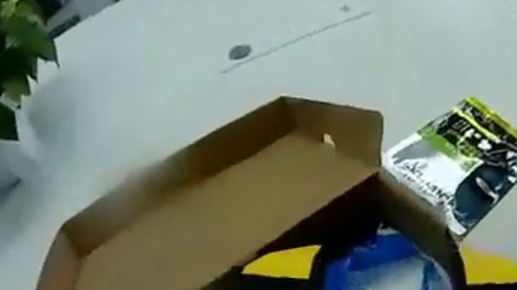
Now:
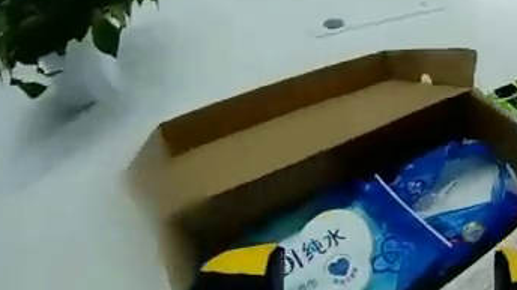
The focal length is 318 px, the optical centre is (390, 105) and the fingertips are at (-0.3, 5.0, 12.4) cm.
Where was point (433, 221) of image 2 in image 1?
out of view
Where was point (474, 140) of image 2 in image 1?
[393, 230]
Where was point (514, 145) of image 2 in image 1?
[437, 242]
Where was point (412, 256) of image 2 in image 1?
out of view
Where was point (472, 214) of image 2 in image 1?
out of view
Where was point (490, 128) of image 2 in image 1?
[409, 220]
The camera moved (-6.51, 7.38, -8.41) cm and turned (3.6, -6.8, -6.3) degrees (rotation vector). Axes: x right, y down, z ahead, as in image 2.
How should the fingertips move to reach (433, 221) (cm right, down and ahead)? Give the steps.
Match in image 1: out of view, so can't triangulate
Estimated depth ≈ 23.2 cm
Right of the camera ≈ 3.3 cm
Down from the camera ≈ 8.9 cm
Offset = (right, down, depth) − fingertips = (3.3, 8.9, 23.2) − (-0.3, 5.0, 12.4) = (3.6, 3.9, 10.8) cm
If I closed now, would that point be between the fingertips? no
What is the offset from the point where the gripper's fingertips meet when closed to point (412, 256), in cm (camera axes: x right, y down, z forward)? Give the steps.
Match in image 1: out of view, so can't triangulate
Estimated depth ≈ 21.4 cm
Right of the camera ≈ 1.6 cm
Down from the camera ≈ 11.0 cm
Offset = (right, down, depth) − fingertips = (1.6, 11.0, 21.4) − (-0.3, 5.0, 12.4) = (1.9, 6.0, 9.0) cm
If I closed now, would that point be between the fingertips? no
